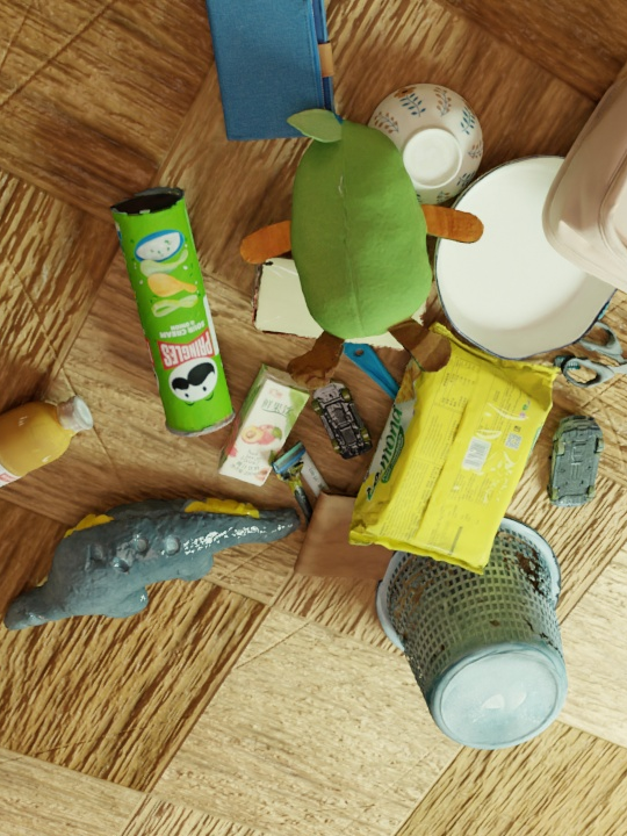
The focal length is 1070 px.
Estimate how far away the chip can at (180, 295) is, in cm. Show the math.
Edge pixels: (143, 190), (202, 434)
True size parallel to the image plane ~ 24.5 cm
Apparent size = sqrt((202 - 143)**2 + (434 - 190)**2) = 251 px
Depth = focal length * true size / apparent size = 1070 * 24.5 / 251 = 104.4 cm
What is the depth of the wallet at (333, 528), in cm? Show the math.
Edge pixels: (298, 554), (393, 554)
True size parallel to the image plane ~ 10.6 cm
Apparent size = 393 - 298 = 95 px
Depth = focal length * true size / apparent size = 1070 * 10.6 / 95 = 119.4 cm
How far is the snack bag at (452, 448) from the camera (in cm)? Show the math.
Edge pixels: (444, 326), (358, 545)
True size parallel to the image plane ~ 24.6 cm
Apparent size = sqrt((444 - 358)**2 + (545 - 326)**2) = 235 px
Depth = focal length * true size / apparent size = 1070 * 24.6 / 235 = 112.0 cm
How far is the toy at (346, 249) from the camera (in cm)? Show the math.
Edge pixels: (315, 109), (315, 388)
True size parallel to the image plane ~ 25.3 cm
Apparent size = 388 - 109 = 279 px
Depth = focal length * true size / apparent size = 1070 * 25.3 / 279 = 97.0 cm
